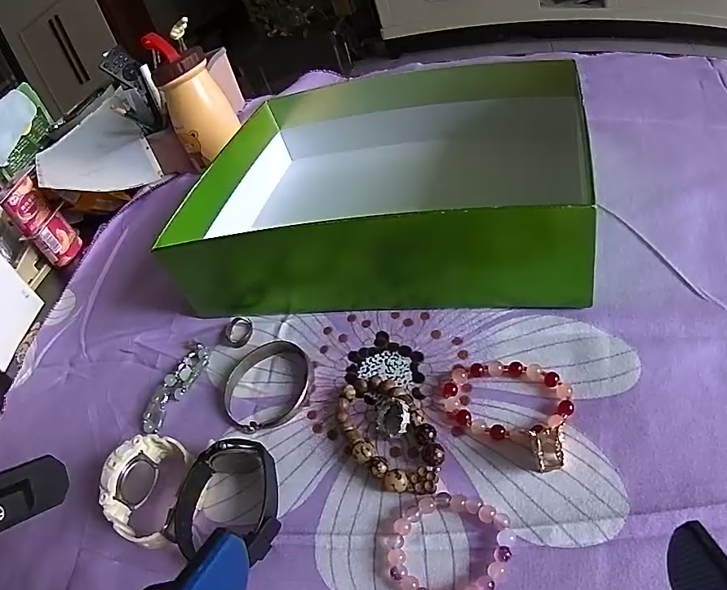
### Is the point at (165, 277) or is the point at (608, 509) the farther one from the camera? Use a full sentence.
Depth comparison of the point at (165, 277) and the point at (608, 509): the farther is the point at (165, 277).

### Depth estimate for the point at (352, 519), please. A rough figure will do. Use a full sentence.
The point at (352, 519) lies at roughly 227 mm from the camera.

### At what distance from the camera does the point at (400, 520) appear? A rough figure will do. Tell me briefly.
The point at (400, 520) sits 215 mm from the camera.

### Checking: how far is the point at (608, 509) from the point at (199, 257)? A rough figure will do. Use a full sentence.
Taking depth into account, the point at (608, 509) and the point at (199, 257) are 275 mm apart.

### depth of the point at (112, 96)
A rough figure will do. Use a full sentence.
The z-distance from the camera to the point at (112, 96) is 593 mm.

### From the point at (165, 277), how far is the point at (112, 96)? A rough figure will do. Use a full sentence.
The point at (112, 96) lies at a distance from the point at (165, 277) of about 356 mm.

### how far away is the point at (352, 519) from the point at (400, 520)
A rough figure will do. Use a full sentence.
The distance from the point at (400, 520) to the point at (352, 519) is 26 mm.

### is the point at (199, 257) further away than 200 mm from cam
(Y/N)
Y

